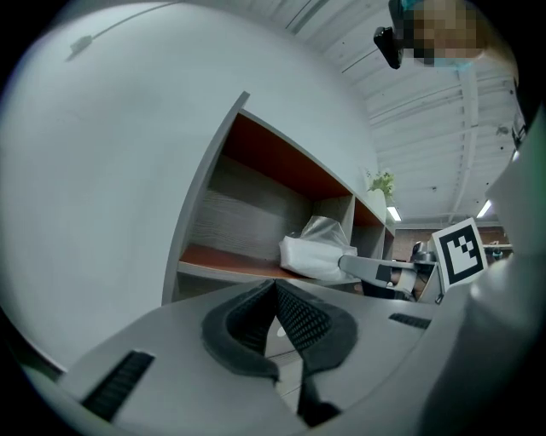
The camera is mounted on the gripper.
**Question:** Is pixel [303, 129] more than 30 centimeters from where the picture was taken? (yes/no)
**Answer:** yes

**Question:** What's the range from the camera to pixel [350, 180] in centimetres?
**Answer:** Depth: 53.8 centimeters.

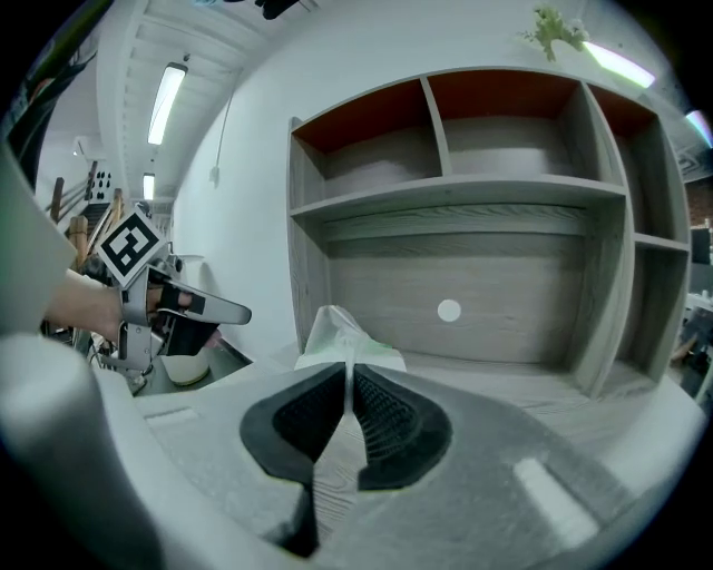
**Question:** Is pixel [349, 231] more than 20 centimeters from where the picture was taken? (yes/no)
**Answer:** yes

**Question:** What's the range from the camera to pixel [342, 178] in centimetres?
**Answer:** Depth: 40.4 centimeters.

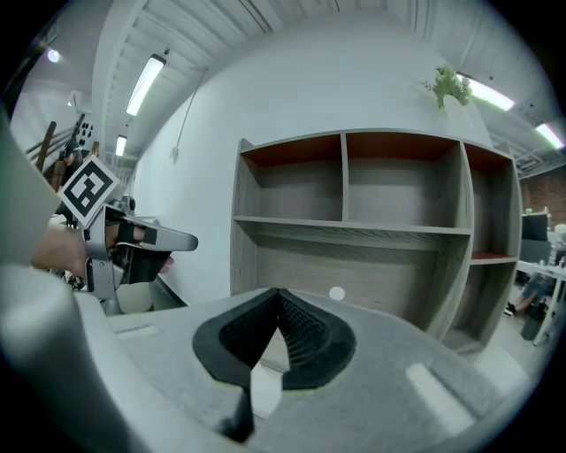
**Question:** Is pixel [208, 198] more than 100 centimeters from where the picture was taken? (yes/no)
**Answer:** no

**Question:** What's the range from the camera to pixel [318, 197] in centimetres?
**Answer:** Depth: 41.2 centimeters.

